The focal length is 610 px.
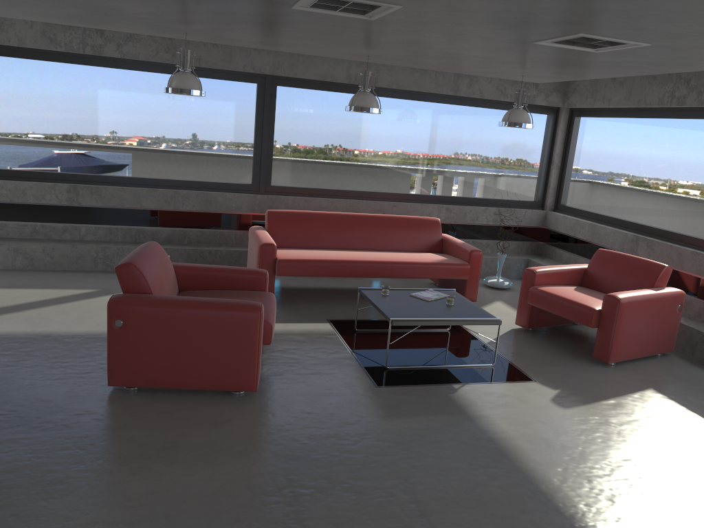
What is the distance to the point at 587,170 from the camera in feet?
27.8

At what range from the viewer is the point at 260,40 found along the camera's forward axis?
5.81 metres

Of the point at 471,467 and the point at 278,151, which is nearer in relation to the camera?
the point at 471,467

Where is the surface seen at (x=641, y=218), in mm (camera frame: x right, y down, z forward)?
(3547, -551, 7463)

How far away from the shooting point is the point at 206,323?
163 inches

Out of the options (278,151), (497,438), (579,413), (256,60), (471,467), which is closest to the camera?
(471,467)

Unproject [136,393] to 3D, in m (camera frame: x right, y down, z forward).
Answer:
(-1.49, 0.90, 4.21)

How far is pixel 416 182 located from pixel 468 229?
103 centimetres

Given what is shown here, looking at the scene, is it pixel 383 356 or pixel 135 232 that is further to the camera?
pixel 135 232

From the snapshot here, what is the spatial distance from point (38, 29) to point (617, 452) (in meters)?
7.02

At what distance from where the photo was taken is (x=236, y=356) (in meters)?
4.21

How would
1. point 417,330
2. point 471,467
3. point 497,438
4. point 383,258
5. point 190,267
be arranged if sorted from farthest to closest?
point 383,258, point 417,330, point 190,267, point 497,438, point 471,467

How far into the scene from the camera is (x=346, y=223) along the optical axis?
24.2ft

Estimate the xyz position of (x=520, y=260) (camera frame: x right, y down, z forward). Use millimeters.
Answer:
(2424, -44, 8757)

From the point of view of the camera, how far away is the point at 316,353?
526 centimetres

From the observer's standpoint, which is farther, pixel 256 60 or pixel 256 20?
pixel 256 60

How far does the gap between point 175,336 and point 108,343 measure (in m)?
0.45

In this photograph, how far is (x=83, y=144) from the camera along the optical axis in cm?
728

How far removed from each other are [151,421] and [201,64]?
15.9 feet

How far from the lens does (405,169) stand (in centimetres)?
845

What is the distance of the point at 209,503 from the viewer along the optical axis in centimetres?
310

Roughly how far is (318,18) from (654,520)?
3750mm

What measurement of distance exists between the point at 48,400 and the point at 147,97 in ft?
14.6
